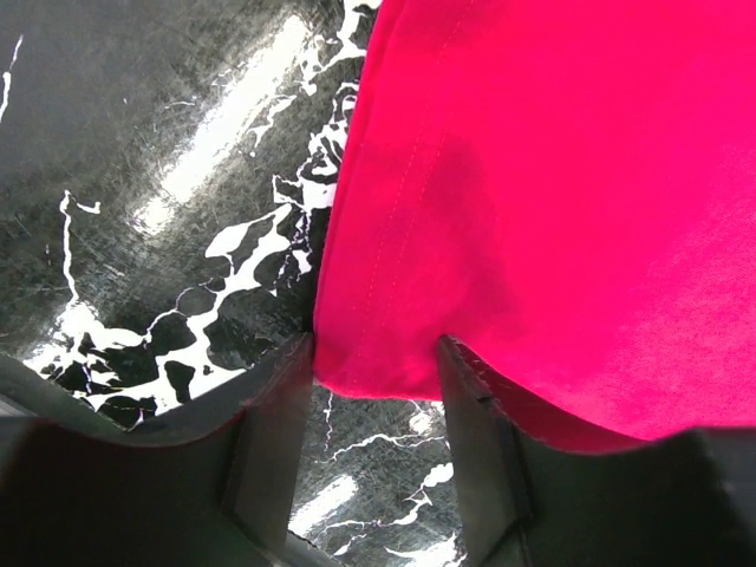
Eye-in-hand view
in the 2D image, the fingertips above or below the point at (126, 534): above
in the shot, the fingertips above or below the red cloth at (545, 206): below
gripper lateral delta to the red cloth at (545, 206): 4.9 cm to the right
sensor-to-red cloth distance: 13.2 cm
